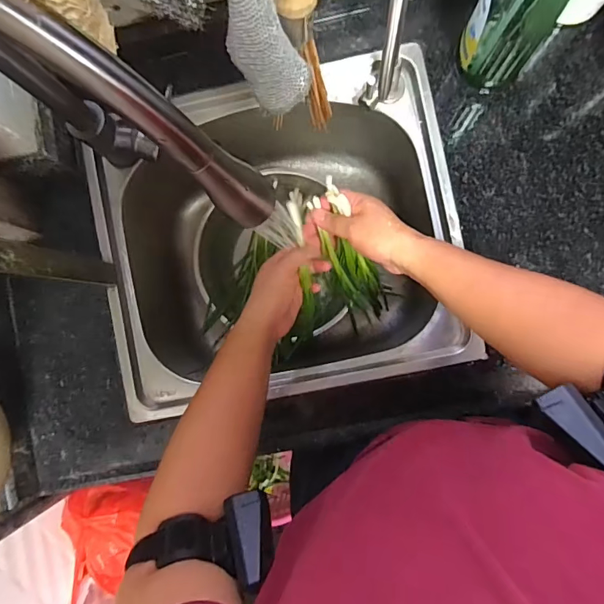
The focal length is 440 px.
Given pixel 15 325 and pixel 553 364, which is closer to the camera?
pixel 553 364

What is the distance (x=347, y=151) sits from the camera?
70.3cm

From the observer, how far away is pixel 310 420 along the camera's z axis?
1.785 ft

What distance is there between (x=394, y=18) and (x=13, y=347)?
574mm

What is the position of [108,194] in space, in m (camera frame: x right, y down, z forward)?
(-0.259, -0.144, 0.582)

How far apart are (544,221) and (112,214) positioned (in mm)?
554

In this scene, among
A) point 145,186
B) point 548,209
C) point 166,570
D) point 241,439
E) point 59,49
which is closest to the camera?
point 59,49

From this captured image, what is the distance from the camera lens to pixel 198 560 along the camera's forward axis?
1.060 ft

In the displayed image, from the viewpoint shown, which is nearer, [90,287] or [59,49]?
[59,49]

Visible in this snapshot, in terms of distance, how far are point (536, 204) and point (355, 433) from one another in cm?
36.1

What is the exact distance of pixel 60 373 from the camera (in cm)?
57.1

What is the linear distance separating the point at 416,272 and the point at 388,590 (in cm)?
27.4

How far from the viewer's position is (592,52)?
1.756 ft

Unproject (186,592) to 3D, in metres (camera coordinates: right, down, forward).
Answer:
(-0.081, 0.203, 0.305)

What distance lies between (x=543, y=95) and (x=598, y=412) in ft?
1.377

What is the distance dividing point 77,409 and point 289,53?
1.632 feet

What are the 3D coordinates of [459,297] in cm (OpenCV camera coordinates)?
(14.2, -0.4, 39.2)

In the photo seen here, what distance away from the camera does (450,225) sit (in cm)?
54.6

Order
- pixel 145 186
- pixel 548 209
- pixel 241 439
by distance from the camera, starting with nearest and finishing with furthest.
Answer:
pixel 241 439
pixel 548 209
pixel 145 186

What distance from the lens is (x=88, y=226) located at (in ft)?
1.884

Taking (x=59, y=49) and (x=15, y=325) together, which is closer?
(x=59, y=49)

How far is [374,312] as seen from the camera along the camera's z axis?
2.419 ft

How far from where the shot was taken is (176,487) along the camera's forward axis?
362 millimetres
